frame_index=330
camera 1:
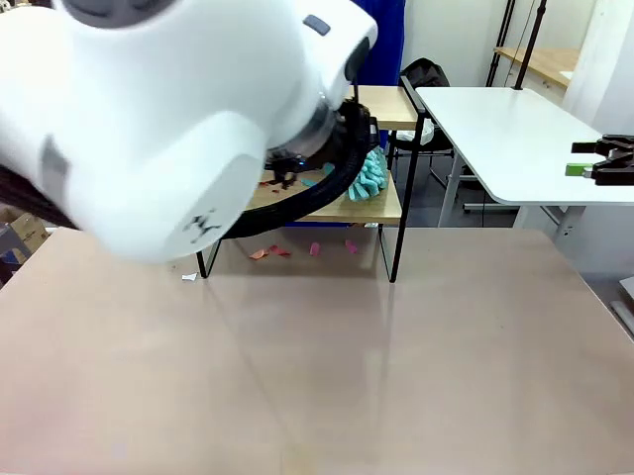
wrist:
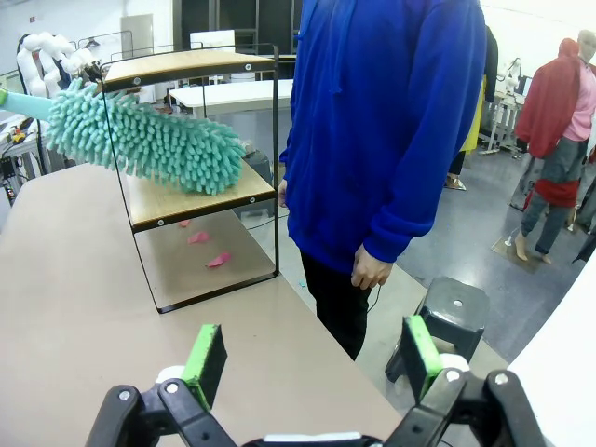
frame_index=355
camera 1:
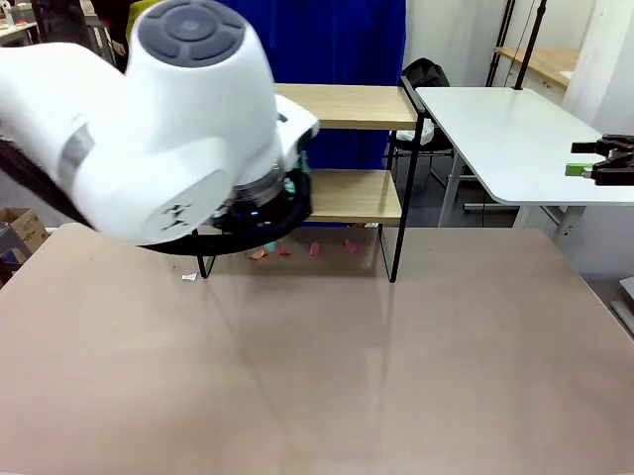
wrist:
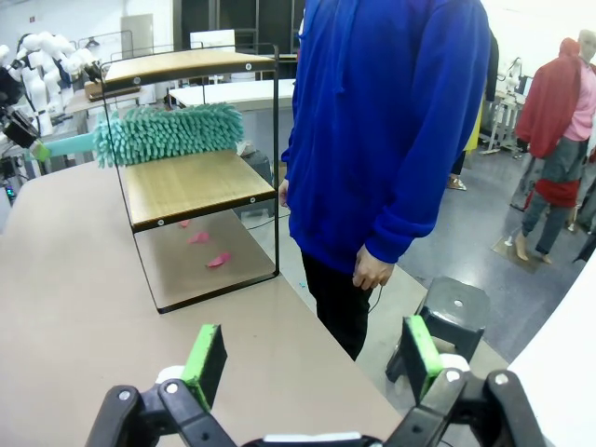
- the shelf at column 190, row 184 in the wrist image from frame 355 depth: 48.1 cm
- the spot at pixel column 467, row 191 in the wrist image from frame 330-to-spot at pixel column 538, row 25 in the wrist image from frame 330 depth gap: 69.0 cm
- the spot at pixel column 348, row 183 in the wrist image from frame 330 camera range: 61.3 cm
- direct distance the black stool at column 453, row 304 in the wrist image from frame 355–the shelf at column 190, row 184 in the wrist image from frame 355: 101.6 cm
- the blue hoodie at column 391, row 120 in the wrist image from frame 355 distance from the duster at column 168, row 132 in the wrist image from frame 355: 39.3 cm
